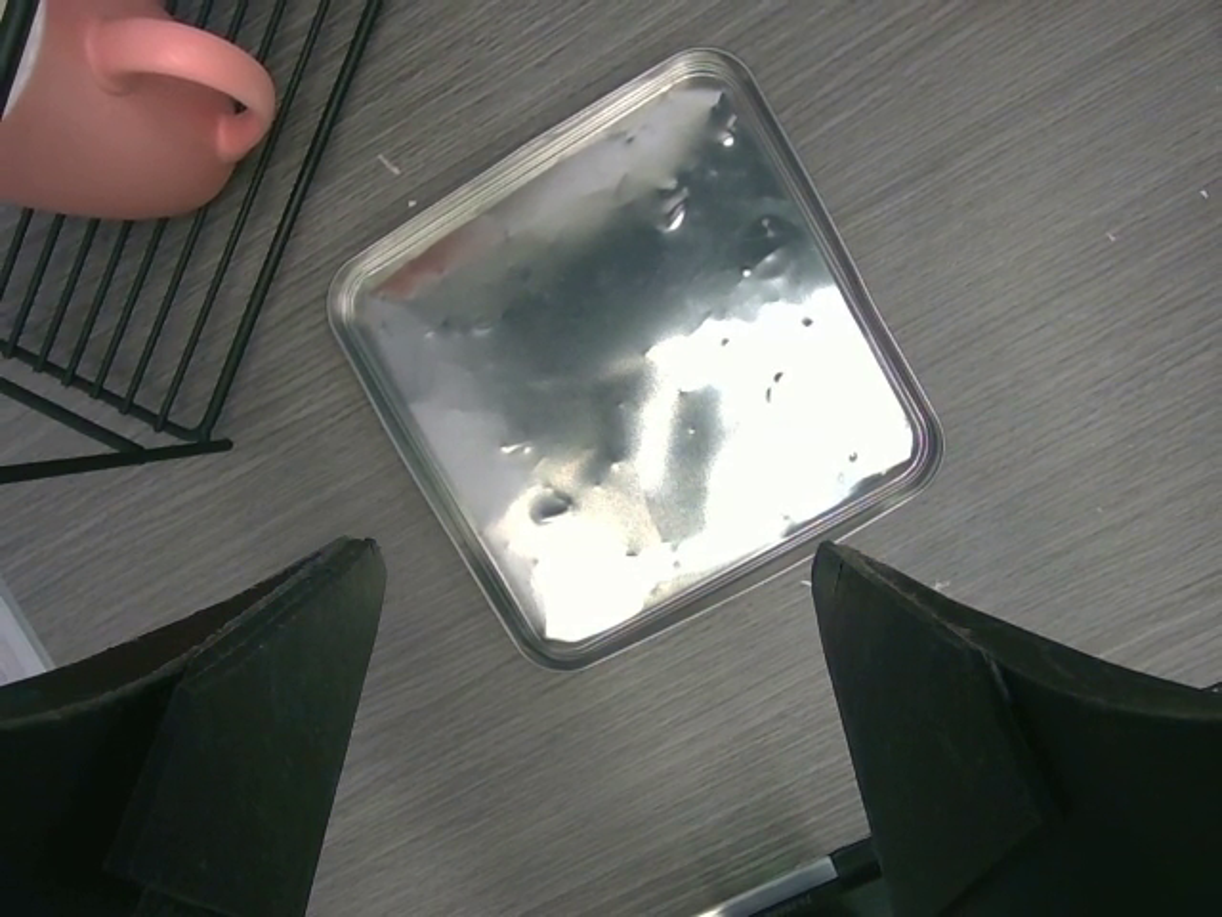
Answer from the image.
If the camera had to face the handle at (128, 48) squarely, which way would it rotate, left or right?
left

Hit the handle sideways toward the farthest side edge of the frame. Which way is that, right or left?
right

